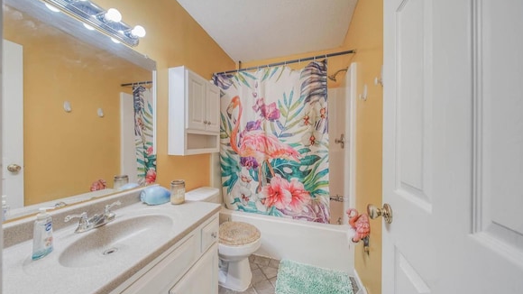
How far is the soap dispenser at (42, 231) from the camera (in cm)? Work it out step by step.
Opposite edges: (45, 208), (41, 258)
Real span: about 18.5 cm
Apparent span = sqrt((45 - 41)^2 + (258 - 208)^2) = 50 px
Focal length: about 190 px
Depth = focal length * real span / apparent span = 190 * 18.5 / 50 = 70.3 cm
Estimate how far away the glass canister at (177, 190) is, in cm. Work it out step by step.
Opposite edges: (178, 179), (178, 204)
Real span: about 16.4 cm
Apparent span = 204 - 179 = 25 px
Depth = focal length * real span / apparent span = 190 * 16.4 / 25 = 124.6 cm
